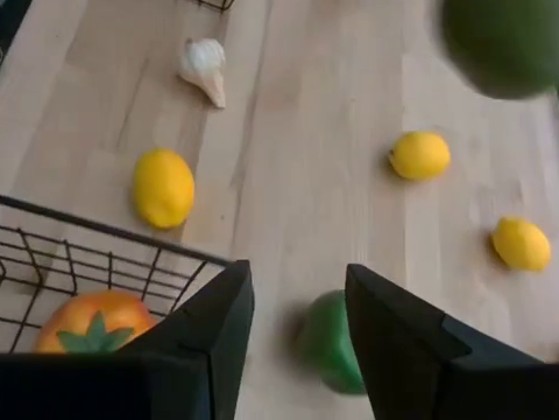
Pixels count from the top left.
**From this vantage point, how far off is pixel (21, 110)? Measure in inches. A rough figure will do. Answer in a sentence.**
Pixel (21, 110) is at a depth of 12 in.

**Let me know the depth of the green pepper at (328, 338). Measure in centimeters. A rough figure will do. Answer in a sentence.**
In camera coordinates, the green pepper at (328, 338) has a depth of 27 cm.

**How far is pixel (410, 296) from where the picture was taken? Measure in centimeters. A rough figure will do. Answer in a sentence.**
The depth of pixel (410, 296) is 8 cm.

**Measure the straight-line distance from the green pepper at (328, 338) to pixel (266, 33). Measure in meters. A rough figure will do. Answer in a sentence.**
From the green pepper at (328, 338) to pixel (266, 33) it is 0.35 m.

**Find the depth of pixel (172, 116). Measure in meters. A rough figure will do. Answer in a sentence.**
The depth of pixel (172, 116) is 0.36 m.

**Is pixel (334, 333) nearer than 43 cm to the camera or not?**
yes

